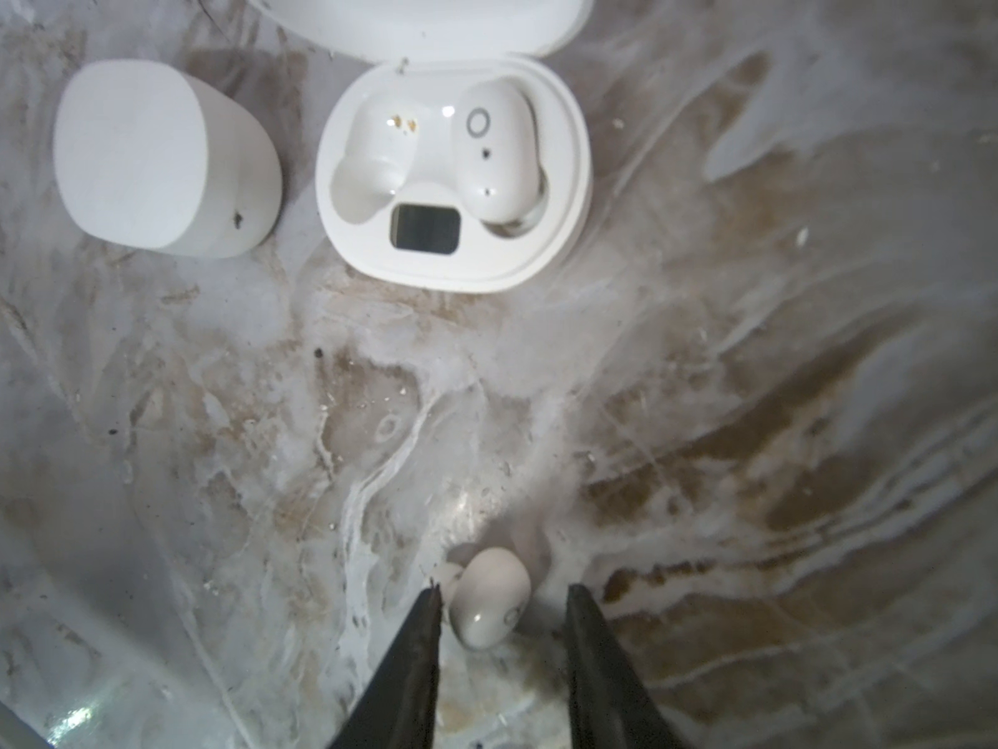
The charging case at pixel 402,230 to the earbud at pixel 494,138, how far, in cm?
2.6 cm
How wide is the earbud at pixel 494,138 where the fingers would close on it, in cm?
1.4 cm
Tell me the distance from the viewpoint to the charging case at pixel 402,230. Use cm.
8.4 cm
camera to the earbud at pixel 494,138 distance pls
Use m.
0.069 m
